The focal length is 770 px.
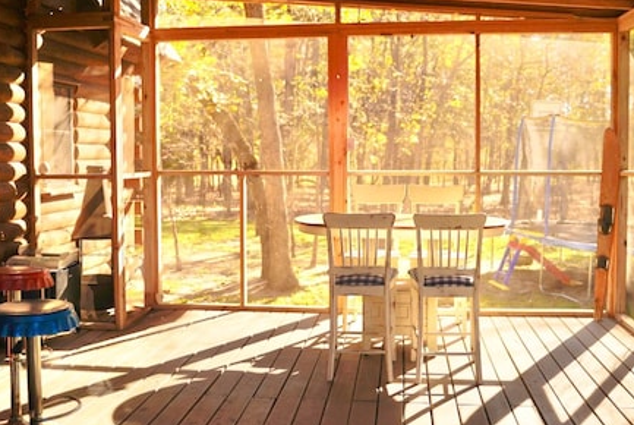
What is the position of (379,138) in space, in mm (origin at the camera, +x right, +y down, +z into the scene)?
(680, -802, 8270)

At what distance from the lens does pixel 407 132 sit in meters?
8.21

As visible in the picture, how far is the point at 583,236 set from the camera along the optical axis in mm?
7688

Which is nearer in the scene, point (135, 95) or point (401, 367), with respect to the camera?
point (401, 367)

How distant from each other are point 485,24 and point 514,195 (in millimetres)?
1955

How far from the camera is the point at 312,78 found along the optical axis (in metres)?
8.28

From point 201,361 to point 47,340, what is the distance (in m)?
1.27

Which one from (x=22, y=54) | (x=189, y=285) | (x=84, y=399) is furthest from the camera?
(x=189, y=285)

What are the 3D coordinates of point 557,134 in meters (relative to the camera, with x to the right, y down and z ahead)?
(2.28, -0.75, 7.28)

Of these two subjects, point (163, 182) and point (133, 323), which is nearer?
point (133, 323)

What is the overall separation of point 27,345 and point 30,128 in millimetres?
3130

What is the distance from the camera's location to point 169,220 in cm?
792

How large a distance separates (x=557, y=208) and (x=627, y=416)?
12.3ft

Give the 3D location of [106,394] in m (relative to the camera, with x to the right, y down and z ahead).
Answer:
(-1.25, 1.08, 4.57)

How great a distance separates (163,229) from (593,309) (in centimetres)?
408

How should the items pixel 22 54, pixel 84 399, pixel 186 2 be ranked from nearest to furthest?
pixel 84 399
pixel 22 54
pixel 186 2

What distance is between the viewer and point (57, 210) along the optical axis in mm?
6478

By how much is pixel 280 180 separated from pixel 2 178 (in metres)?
3.33

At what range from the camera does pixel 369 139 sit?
8.28 meters

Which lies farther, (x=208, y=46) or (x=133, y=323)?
(x=208, y=46)

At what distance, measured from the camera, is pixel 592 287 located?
790 cm

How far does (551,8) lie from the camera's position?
6.36m

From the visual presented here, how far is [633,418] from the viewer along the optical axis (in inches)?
165
